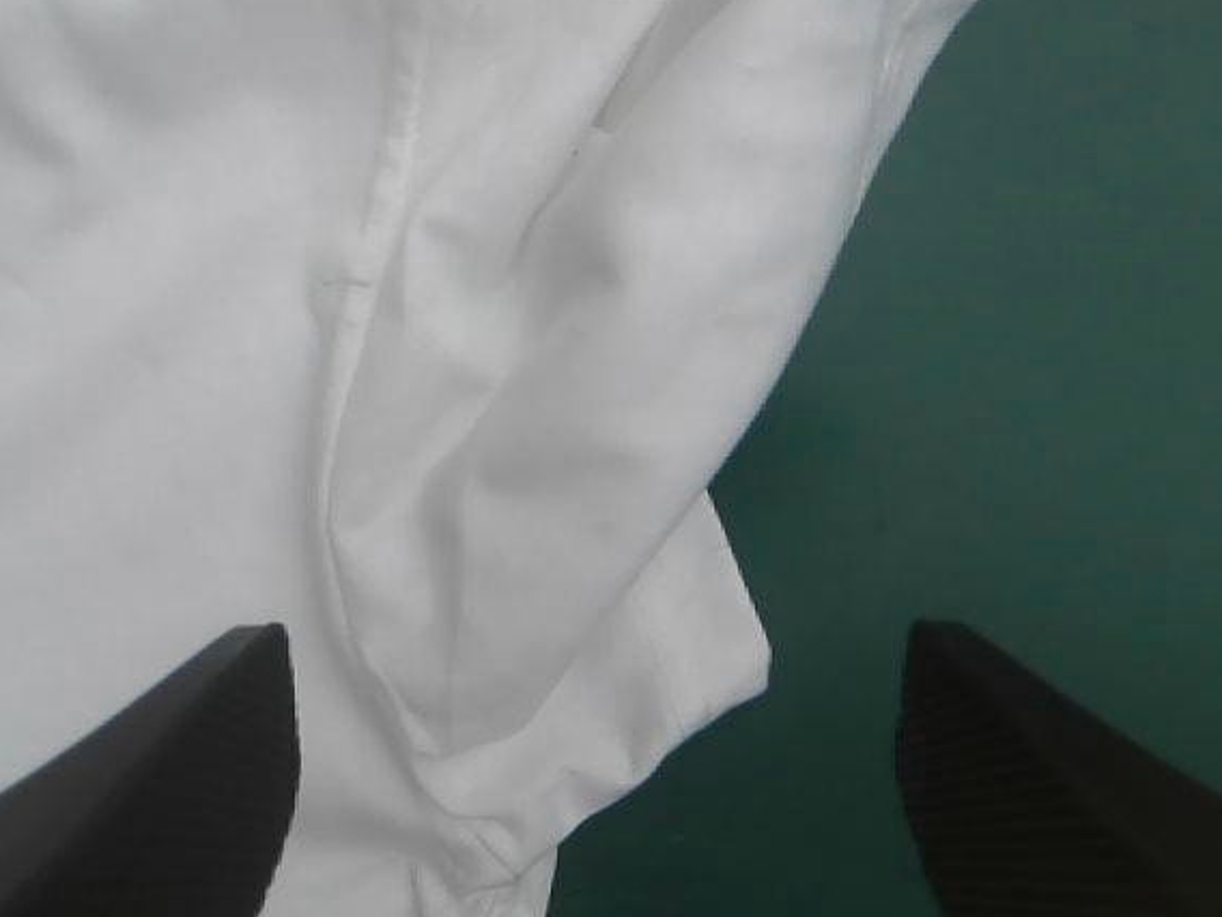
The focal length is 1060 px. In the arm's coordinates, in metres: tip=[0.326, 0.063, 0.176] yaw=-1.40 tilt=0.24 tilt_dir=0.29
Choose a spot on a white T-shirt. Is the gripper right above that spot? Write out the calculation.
White T-shirt: at (353, 298)
Spot straight below the gripper: (597, 543)
Gap right in the picture ≈ -0.050 m
Gap up in the picture ≈ 0.043 m
Picture right, in the arm's axes = (cos(yaw), sin(yaw)) = (cos(-1.40), sin(-1.40)) = (0.170, -0.985)
Picture up, in the arm's axes = (-sin(yaw), cos(yaw)) = (0.985, 0.170)
Move = gap right × picture right + gap up × picture up = -0.050 × (0.170, -0.985) + 0.043 × (0.985, 0.170) = (0.034, 0.057) m
Target = tip + move = (0.326, 0.063) + (0.034, 0.057) = (0.360, 0.120) m
Distance to move = √(0.034² + 0.057²) = 0.066 m
Lined up (within 0.02 m)? 0.066 ≥ 0.02, so no
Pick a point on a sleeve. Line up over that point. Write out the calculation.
Sleeve: at (670, 274)
Spot straight below the gripper: (597, 543)
Gap right in the picture ≈ 0.012 m
Gap up in the picture ≈ 0.050 m
Picture right, in the arm's axes = (cos(yaw), sin(yaw)) = (cos(-1.40), sin(-1.40)) = (0.170, -0.985)
Picture up, in the arm's axes = (-sin(yaw), cos(yaw)) = (0.985, 0.170)
Move = gap right × picture right + gap up × picture up = 0.012 × (0.170, -0.985) + 0.050 × (0.985, 0.170) = (0.051, -0.003) m
Target = tip + move = (0.326, 0.063) + (0.051, -0.003) = (0.377, 0.060) m
Distance to move = √(0.051² + (-0.003)²) = 0.051 m
Lined up before moving (within 0.02 m)? 0.051 ≥ 0.02, so no
